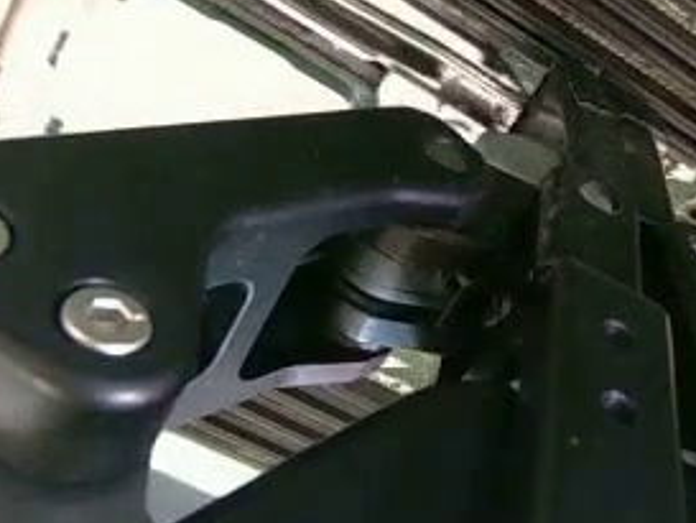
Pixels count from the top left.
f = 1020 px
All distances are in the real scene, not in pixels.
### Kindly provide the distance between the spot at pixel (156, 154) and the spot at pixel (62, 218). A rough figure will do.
14 mm

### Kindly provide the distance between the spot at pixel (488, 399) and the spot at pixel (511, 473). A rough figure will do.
10 mm

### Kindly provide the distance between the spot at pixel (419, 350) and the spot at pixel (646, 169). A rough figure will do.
49 mm

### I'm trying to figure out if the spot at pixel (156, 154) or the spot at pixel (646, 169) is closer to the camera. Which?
The spot at pixel (156, 154)

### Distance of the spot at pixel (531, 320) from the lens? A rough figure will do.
93 mm

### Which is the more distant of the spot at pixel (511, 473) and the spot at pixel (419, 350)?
The spot at pixel (419, 350)

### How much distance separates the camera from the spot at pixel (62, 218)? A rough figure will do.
80 mm

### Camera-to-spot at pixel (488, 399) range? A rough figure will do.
86 mm

